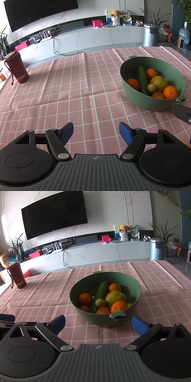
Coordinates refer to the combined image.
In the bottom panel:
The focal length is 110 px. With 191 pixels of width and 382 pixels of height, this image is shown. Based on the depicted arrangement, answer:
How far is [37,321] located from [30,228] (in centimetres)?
197.4

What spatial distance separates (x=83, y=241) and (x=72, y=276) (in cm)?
150.7

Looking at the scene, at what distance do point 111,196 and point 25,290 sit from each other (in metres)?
1.880

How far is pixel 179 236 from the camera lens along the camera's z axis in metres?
1.650

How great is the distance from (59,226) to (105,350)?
1.957 m

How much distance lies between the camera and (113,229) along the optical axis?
5.656 feet

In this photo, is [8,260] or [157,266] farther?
[8,260]

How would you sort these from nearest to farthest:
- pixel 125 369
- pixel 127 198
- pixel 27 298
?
pixel 125 369, pixel 27 298, pixel 127 198

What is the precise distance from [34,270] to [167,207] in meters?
2.865

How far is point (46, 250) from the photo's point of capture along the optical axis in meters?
1.884

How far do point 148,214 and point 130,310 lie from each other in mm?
2070

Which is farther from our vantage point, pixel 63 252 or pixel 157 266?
pixel 63 252

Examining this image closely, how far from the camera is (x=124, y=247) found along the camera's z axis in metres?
1.658

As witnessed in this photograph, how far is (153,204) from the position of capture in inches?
55.04

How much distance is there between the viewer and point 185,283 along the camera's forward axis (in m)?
0.373

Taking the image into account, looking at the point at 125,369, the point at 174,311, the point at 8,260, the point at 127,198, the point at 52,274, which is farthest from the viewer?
the point at 8,260

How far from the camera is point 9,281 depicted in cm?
175.7

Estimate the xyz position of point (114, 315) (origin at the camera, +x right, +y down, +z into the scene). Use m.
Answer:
(0.037, 0.056, 0.204)

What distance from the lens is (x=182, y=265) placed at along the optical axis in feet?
4.472

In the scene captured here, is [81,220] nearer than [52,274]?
No

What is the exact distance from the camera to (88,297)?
1.037ft

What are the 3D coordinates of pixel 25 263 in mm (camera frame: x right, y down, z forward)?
(-1355, -451, 1777)

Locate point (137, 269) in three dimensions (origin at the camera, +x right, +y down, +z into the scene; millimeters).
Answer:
(214, -87, 534)
